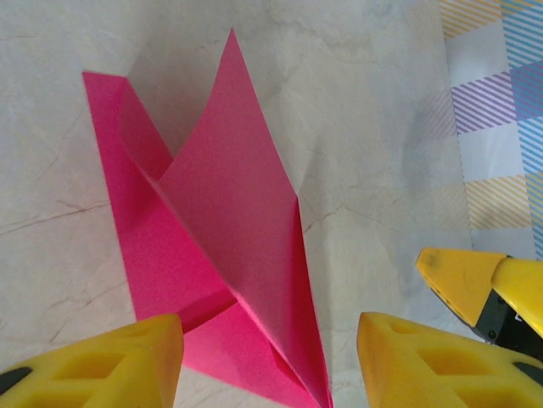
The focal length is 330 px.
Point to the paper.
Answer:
(230, 221)

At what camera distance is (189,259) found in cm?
13.4

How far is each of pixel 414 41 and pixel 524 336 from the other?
352mm

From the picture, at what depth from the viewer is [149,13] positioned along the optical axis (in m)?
0.13

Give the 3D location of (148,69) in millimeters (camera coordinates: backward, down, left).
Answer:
(-130, -53, 46)

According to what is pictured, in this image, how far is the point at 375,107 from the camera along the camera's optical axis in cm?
29.6

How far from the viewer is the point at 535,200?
540mm

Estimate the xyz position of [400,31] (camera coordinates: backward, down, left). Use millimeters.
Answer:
(-376, -197, -152)

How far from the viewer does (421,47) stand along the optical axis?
0.44 m

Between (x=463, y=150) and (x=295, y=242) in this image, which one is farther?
(x=463, y=150)

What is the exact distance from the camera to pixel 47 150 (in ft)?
0.33

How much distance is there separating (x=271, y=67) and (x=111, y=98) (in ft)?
0.33

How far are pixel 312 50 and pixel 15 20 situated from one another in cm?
17.2

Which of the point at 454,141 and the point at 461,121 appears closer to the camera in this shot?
the point at 454,141

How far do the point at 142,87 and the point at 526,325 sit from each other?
0.27 metres

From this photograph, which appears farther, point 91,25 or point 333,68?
point 333,68

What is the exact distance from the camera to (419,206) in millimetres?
357

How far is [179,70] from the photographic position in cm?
14.1
